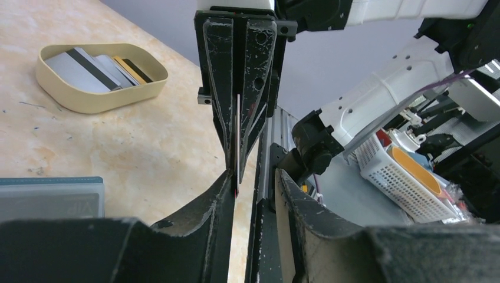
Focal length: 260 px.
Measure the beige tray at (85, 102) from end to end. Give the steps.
Physical span ≈ 18.9 cm
Opposite edges: (37, 80), (167, 76)
Span in pixels = sqrt((167 - 37)^2 + (80 - 76)^2) = 130 px
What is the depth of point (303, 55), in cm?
69.7
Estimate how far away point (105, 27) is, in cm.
52.1
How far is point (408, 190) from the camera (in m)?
0.756
